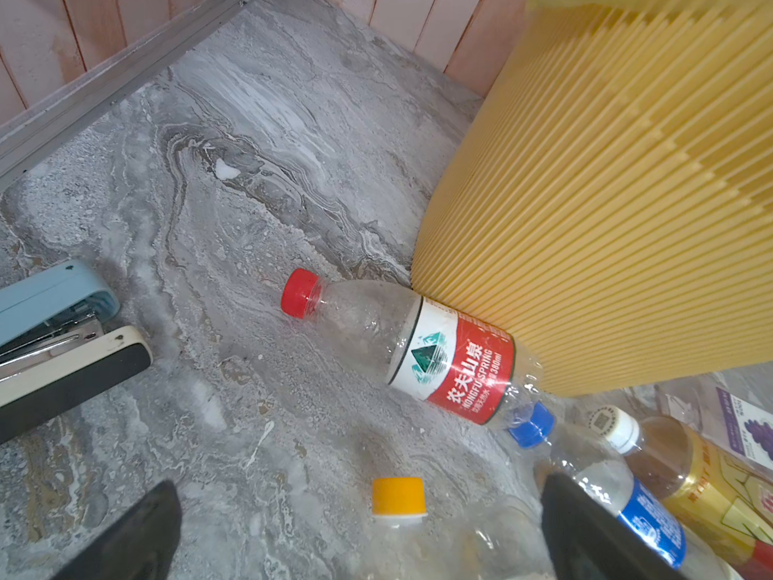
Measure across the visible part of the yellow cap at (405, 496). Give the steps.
Actual size: about 2.9 cm
Opposite edges: (372, 496), (424, 496)
Size in pixels = 424 - 372 = 52 px
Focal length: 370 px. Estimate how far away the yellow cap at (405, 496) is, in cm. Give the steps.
Distance = focal length * actual size / size in pixels = 370 * 2.9 / 52 = 20.6 cm
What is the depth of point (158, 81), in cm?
32.9
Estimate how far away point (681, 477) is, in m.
0.254
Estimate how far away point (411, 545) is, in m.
0.235
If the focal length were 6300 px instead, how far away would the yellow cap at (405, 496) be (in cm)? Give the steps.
Distance = focal length * actual size / size in pixels = 6300 * 2.9 / 52 = 351.3 cm
